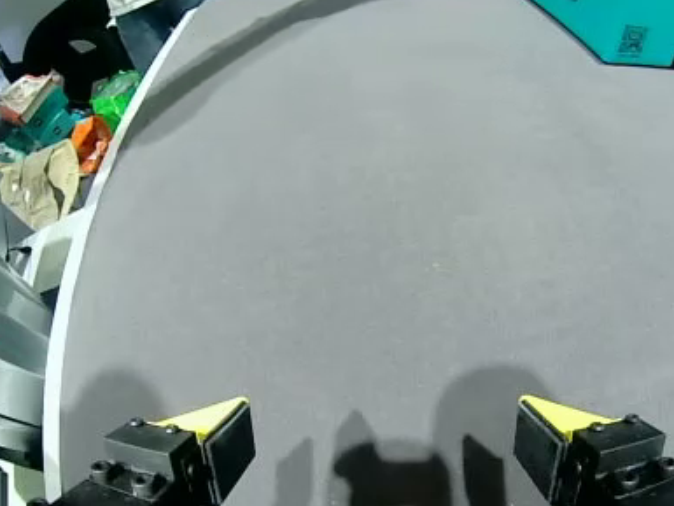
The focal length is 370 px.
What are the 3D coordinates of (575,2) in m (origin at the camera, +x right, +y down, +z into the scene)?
(0.288, -0.331, 0.320)

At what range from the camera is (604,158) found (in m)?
0.247

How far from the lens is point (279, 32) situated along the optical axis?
0.484 meters

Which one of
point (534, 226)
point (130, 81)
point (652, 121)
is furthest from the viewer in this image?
point (130, 81)

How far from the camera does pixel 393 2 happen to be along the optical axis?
1.546ft

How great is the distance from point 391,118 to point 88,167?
198.7 centimetres

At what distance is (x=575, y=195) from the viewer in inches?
9.31

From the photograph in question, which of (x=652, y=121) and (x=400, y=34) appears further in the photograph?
(x=400, y=34)

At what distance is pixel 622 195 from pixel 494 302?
149 millimetres

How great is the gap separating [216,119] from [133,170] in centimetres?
11.5

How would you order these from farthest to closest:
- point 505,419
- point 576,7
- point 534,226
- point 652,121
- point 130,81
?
1. point 130,81
2. point 576,7
3. point 652,121
4. point 534,226
5. point 505,419

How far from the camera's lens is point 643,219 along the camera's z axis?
211 mm

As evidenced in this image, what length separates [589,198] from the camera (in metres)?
0.232

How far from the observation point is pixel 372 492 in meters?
0.172

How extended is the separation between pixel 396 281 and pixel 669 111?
0.367 m

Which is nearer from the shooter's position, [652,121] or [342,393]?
[342,393]

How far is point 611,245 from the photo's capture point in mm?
209

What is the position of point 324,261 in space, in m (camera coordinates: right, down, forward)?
(-0.009, 0.006, 0.256)

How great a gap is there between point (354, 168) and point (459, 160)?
84 mm

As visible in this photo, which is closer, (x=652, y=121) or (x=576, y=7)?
(x=652, y=121)

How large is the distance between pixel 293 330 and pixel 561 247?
0.188m

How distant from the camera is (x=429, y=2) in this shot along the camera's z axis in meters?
0.452

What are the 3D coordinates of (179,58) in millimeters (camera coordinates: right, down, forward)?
(-282, -335, 540)
